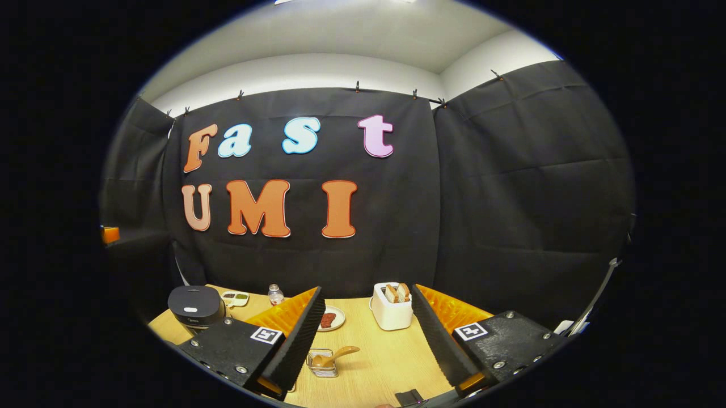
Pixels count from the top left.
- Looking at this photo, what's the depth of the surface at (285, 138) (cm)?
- ~80.0 centimeters.
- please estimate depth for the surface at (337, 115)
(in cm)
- ~84.4 centimeters.
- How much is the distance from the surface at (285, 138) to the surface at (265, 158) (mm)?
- ~151 millimeters.
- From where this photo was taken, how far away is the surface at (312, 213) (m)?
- ~0.838 meters.
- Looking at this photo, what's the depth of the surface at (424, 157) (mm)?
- ~935 millimeters.
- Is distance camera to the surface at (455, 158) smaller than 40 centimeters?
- No.
